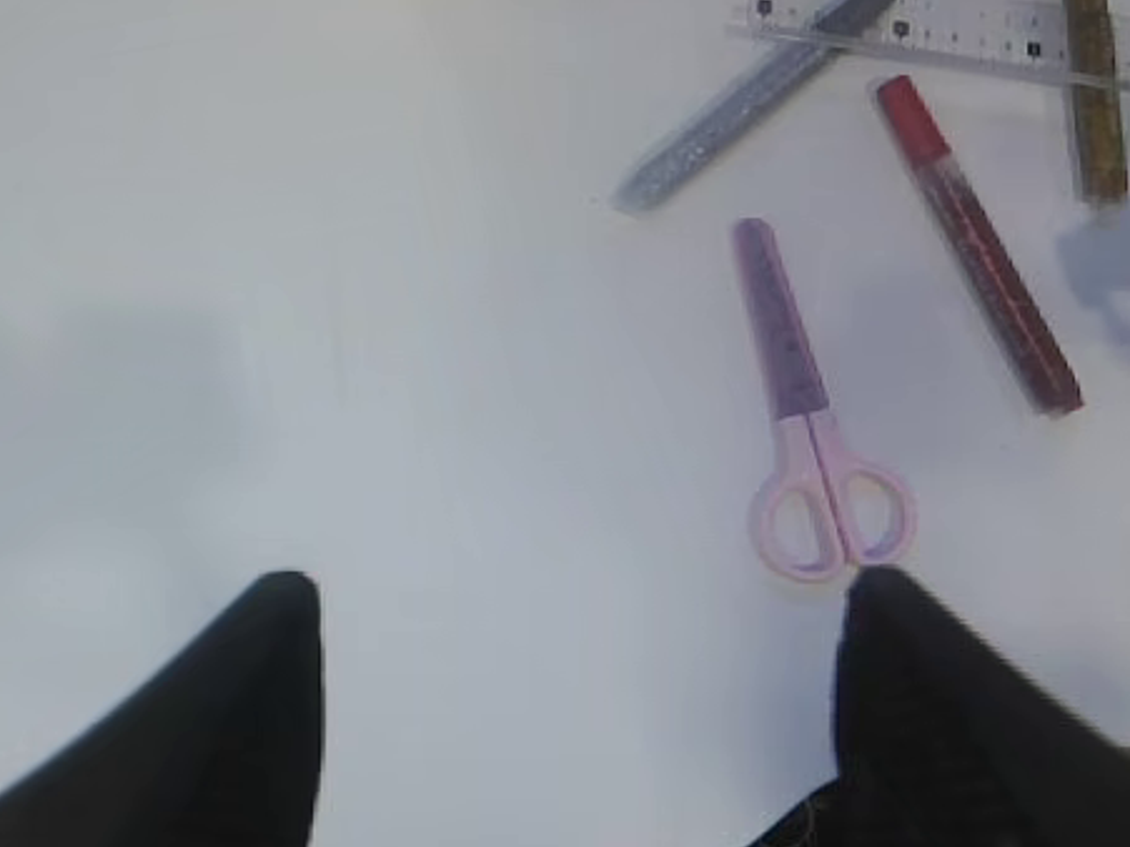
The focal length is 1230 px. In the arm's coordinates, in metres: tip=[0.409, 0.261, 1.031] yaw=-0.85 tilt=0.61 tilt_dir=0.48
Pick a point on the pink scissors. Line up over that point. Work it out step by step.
Pink scissors: at (810, 447)
Spot straight below the gripper: (428, 620)
Error right in the picture ≈ 0.122 m
Error up in the picture ≈ 0.056 m
Picture right, in the arm's axes = (cos(yaw), sin(yaw)) = (cos(-0.85), sin(-0.85)) = (0.660, -0.751)
Picture up, in the arm's axes = (-sin(yaw), cos(yaw)) = (0.751, 0.660)
Move = error right × picture right + error up × picture up = 0.122 × (0.660, -0.751) + 0.056 × (0.751, 0.660) = (0.123, -0.055) m
Target = tip + move = (0.409, 0.261) + (0.123, -0.055) = (0.532, 0.206) m
Distance to move = √(0.123² + (-0.055)²) = 0.135 m
Already lined up (within 0.02 m)? 0.135 ≥ 0.02, so no
